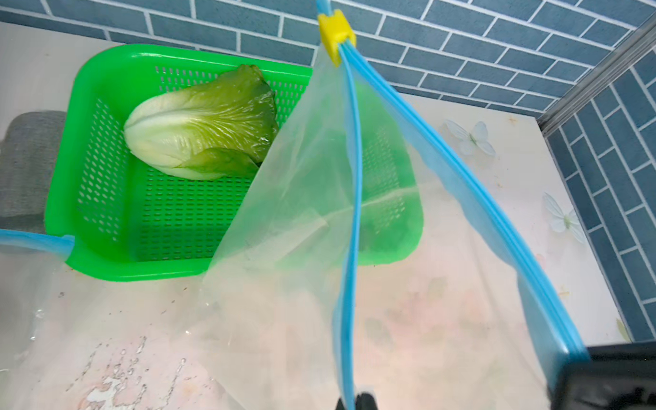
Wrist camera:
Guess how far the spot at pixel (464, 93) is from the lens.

Seen from the camera, the spot at pixel (464, 93) lies at a depth of 65.9 cm.

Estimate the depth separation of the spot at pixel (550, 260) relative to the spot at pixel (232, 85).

Taking the spot at pixel (232, 85) as the reference, the spot at pixel (550, 260) is farther away by 17.7 cm.

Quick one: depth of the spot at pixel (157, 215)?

Measured from the camera, the spot at pixel (157, 215) is 41.0 cm away.

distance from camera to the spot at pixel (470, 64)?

The spot at pixel (470, 64) appears at a camera distance of 60.1 cm.

